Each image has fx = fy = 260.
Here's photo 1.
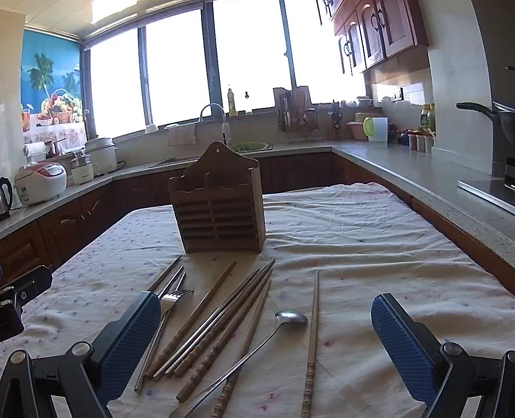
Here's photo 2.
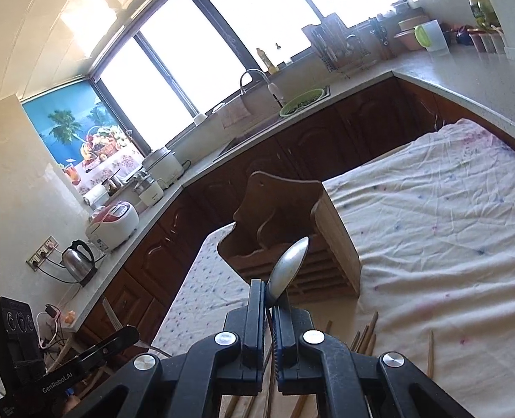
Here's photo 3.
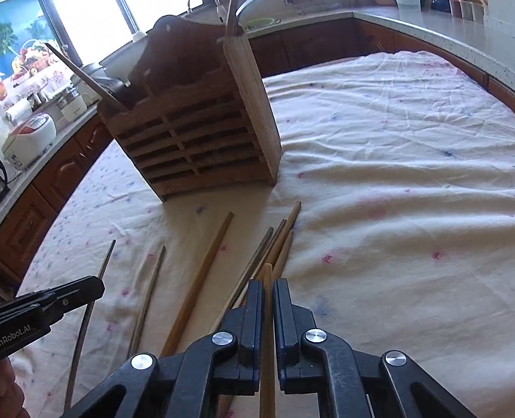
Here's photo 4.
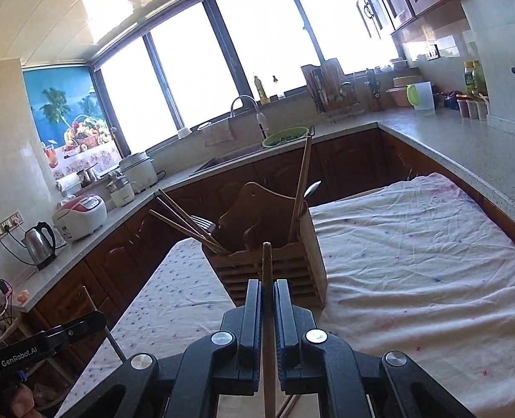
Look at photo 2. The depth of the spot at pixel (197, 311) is 491 mm.
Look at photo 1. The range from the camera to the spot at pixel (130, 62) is 1979 mm.
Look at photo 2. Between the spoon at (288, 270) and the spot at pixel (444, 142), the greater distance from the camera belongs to the spot at pixel (444, 142).
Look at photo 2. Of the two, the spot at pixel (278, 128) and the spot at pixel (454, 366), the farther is the spot at pixel (278, 128).
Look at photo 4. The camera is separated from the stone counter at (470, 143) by 524 mm.
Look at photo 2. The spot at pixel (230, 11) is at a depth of 1581 mm.
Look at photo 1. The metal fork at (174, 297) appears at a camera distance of 322 mm.
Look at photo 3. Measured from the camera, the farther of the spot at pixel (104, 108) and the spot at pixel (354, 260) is the spot at pixel (104, 108).
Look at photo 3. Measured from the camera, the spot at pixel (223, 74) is 171 mm away.
